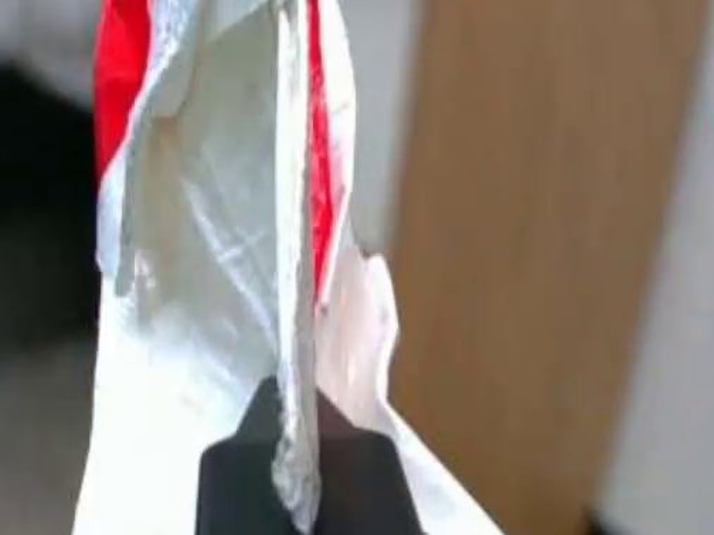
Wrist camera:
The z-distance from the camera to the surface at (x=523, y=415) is 53 centimetres.
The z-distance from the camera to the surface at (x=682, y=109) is 58 centimetres.
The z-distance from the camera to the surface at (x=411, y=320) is 43 centimetres.
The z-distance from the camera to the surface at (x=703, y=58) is 59 centimetres.
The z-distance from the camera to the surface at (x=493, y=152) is 44 centimetres.
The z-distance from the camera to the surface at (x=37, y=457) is 73 centimetres.
